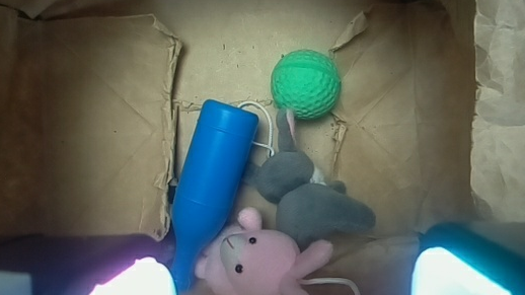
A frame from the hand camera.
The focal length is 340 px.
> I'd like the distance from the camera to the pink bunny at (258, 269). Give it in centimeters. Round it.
17 centimeters.
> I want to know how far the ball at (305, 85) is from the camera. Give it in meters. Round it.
0.19 meters.
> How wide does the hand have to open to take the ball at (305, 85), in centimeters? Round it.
4 centimeters.
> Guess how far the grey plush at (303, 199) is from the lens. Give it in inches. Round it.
7 inches.
